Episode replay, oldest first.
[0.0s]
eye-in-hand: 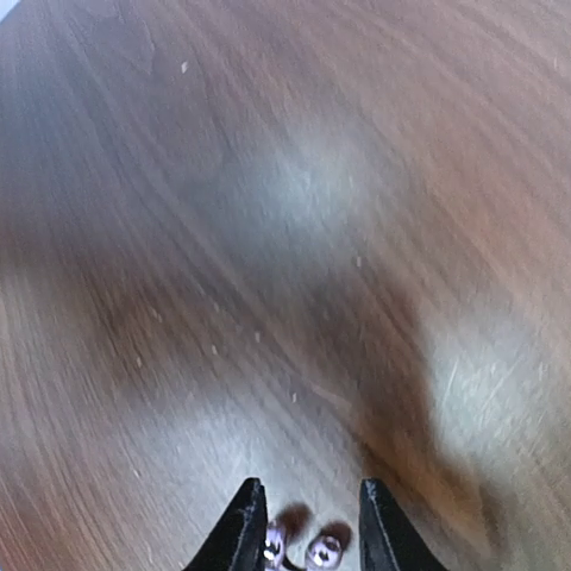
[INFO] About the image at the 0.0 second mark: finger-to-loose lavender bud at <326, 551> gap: 5 cm
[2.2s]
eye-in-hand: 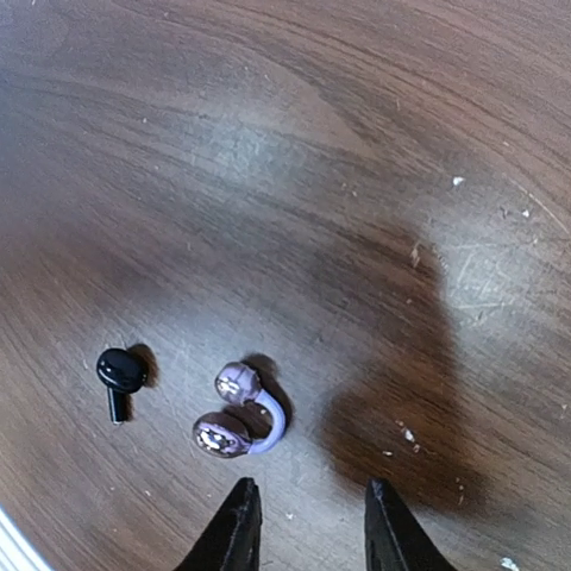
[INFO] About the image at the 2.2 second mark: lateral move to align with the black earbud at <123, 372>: Left by 7 cm
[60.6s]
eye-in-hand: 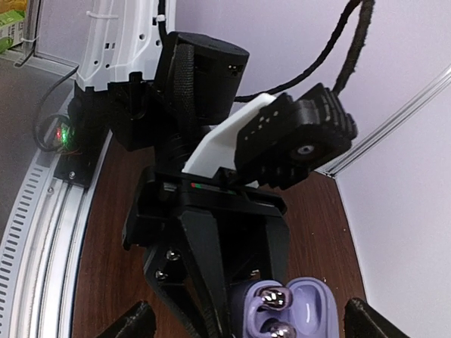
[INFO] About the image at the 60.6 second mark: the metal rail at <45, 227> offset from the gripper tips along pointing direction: 18 cm
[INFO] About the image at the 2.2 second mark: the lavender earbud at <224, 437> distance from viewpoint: 12 cm
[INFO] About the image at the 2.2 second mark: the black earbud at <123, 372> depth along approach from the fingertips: 4 cm
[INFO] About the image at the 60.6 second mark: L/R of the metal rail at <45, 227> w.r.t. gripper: Left
